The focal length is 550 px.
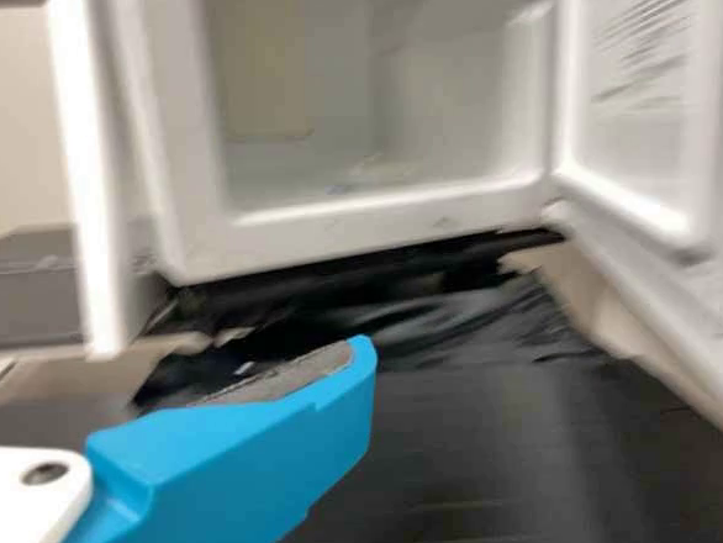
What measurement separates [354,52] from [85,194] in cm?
33.3

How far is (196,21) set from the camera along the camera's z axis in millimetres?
291

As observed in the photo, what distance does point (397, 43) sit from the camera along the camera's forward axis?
531mm

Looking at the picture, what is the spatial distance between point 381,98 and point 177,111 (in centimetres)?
31.2

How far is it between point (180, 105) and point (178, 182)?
40 mm

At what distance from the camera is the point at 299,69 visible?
0.56 m

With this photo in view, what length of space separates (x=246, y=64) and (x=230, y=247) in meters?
0.29

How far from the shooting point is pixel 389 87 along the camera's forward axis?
55.5 cm

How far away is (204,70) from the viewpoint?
0.975 ft

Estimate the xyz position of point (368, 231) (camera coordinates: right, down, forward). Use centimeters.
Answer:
(0.4, -2.6, 36.6)

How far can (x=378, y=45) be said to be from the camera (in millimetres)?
551

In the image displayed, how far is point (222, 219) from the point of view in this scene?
320 mm

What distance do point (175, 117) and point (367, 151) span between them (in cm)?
32.8

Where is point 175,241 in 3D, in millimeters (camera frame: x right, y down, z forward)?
(-104, -17, 312)

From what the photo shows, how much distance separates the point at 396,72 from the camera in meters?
0.54

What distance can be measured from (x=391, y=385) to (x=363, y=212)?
0.12 metres

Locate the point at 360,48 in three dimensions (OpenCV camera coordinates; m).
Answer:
(-0.001, -0.224, 0.561)

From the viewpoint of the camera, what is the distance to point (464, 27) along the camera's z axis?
1.540ft
